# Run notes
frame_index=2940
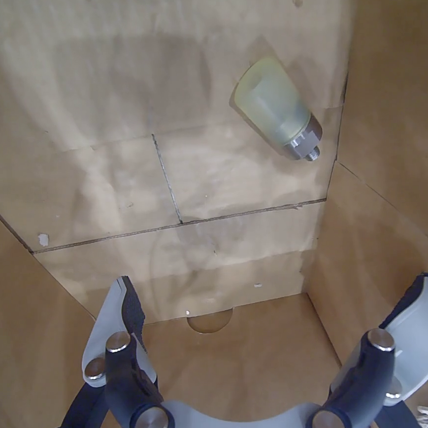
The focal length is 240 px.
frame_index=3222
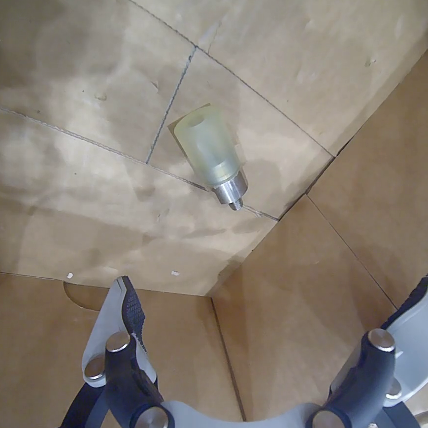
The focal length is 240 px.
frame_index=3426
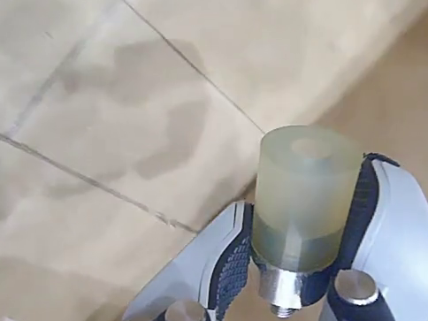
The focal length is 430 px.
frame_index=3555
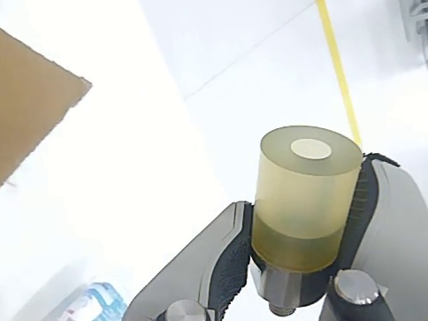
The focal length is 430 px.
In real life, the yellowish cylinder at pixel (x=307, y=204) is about 0.04 m long.
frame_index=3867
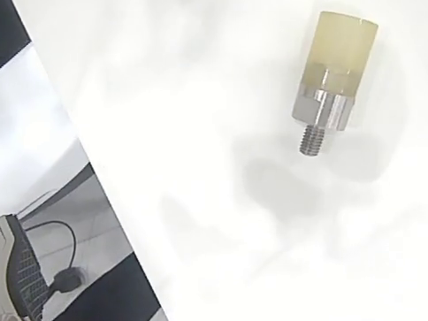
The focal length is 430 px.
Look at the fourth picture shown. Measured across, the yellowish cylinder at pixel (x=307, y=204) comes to 0.02 m.
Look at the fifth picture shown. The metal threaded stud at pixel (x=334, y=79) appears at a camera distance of 0.19 m.
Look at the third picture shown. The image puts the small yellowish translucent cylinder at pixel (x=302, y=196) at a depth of 0.10 m.
